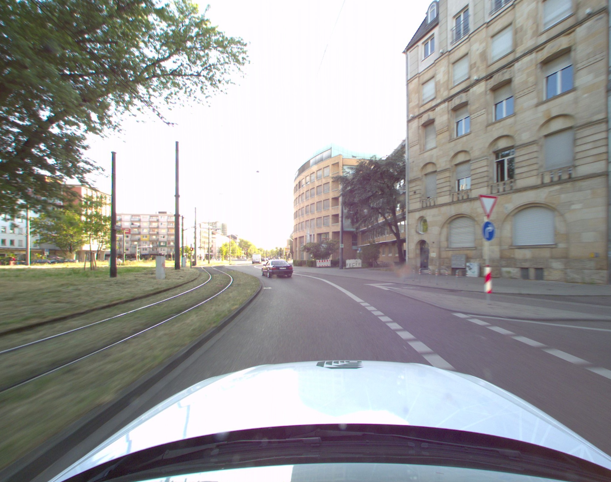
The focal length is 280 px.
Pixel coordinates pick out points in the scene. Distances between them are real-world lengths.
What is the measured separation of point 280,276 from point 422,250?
40.5 feet

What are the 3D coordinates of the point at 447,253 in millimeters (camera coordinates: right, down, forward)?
(11162, 960, 20441)

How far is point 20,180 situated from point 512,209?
2382 cm

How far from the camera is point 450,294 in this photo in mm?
9671

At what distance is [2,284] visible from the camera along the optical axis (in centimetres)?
1204

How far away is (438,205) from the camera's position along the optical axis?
21124mm

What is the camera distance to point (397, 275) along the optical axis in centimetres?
2046

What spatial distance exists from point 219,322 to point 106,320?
2.90m

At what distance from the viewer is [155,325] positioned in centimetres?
638

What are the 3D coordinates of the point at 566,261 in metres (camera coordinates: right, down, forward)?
(14.21, 1.09, 13.53)

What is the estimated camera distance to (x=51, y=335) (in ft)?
18.9

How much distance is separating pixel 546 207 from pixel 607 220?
9.53ft

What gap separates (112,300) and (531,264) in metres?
20.3

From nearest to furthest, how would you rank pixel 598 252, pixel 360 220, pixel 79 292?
pixel 79 292 < pixel 598 252 < pixel 360 220

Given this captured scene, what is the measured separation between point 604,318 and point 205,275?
24.0 m

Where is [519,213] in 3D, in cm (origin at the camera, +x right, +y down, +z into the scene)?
(1348, -170, 1610)

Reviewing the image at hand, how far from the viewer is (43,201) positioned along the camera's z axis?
505 inches

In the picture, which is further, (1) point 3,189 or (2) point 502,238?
(2) point 502,238

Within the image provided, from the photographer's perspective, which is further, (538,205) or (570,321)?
(538,205)

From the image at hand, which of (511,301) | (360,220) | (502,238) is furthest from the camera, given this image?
(360,220)

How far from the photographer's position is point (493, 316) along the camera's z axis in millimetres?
5879

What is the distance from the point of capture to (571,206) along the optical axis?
13.4 meters

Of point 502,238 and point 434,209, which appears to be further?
point 434,209
